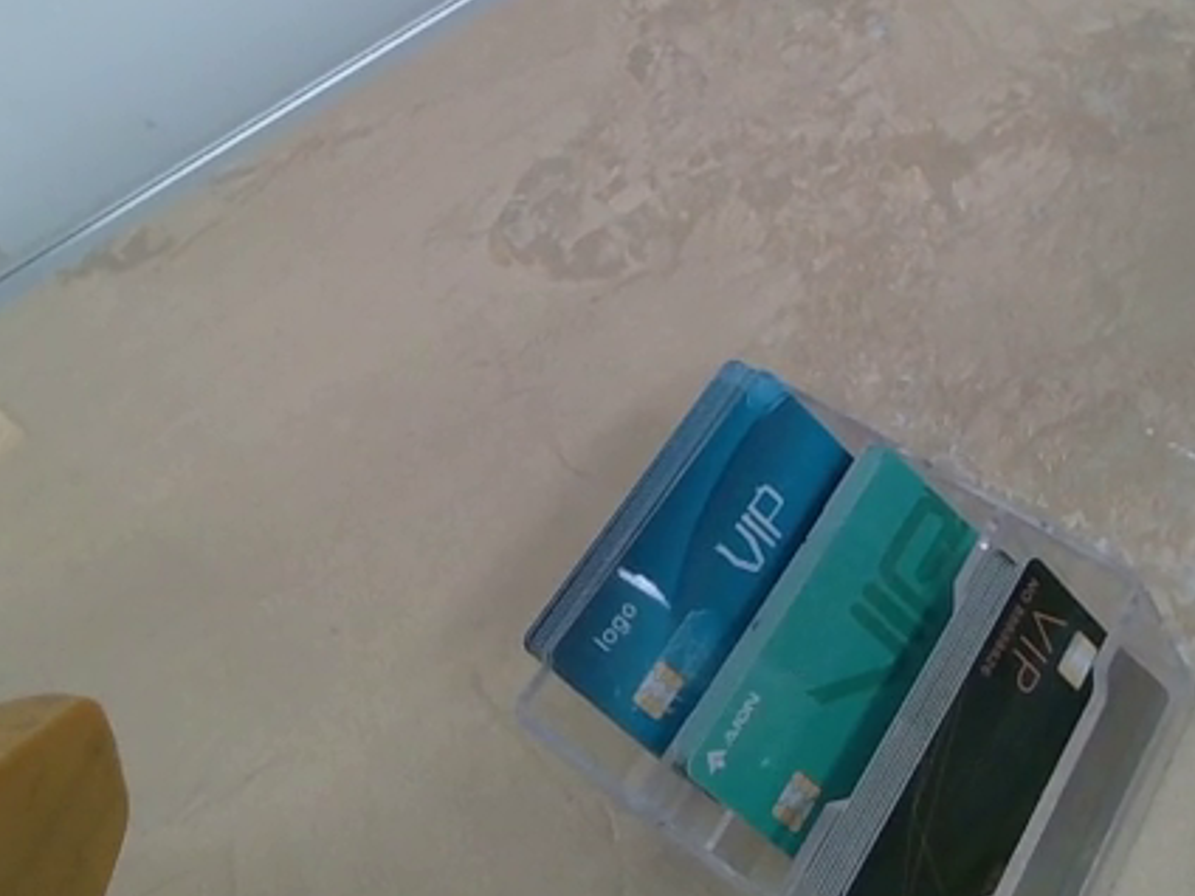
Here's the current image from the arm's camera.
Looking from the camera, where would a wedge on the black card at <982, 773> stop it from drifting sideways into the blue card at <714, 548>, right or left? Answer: left
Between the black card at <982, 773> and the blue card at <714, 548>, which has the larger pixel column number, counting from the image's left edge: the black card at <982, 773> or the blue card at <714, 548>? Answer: the black card
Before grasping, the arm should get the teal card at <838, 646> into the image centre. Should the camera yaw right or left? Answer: right
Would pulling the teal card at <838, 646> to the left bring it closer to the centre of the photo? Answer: yes
